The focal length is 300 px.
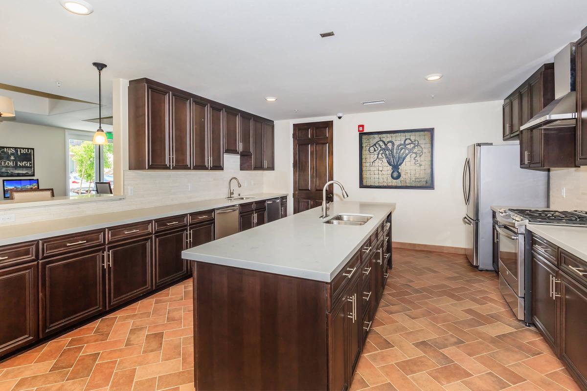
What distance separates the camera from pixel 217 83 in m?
3.63

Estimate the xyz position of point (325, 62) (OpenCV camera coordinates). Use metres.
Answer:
(0.32, -1.33, 2.97)

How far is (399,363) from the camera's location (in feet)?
6.79

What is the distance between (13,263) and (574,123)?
463 cm

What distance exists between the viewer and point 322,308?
1.36 meters

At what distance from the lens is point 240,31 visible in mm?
2311

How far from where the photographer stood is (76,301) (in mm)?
2525

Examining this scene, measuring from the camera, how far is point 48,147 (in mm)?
7430

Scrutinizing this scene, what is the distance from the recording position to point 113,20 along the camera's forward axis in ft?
6.98

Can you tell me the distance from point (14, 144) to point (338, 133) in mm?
7357

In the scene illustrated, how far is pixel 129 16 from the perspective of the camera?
2074mm

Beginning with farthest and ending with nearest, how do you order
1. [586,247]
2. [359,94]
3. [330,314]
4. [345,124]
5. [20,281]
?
[345,124] > [359,94] > [20,281] > [586,247] > [330,314]

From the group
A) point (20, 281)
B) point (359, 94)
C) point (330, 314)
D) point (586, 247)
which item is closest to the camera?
point (330, 314)

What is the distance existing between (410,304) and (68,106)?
6719mm

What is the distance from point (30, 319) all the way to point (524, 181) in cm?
519

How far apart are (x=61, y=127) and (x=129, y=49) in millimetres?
6802

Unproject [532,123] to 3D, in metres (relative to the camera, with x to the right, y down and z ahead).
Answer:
(2.09, -0.63, 2.60)

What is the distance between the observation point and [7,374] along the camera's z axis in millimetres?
1986

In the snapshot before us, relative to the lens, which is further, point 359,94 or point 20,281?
point 359,94

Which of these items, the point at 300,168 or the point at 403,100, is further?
the point at 300,168

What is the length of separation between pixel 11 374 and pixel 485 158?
5.00 m

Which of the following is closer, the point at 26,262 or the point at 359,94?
the point at 26,262

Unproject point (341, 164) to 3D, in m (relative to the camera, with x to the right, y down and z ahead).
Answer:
(0.91, -0.58, 5.62)
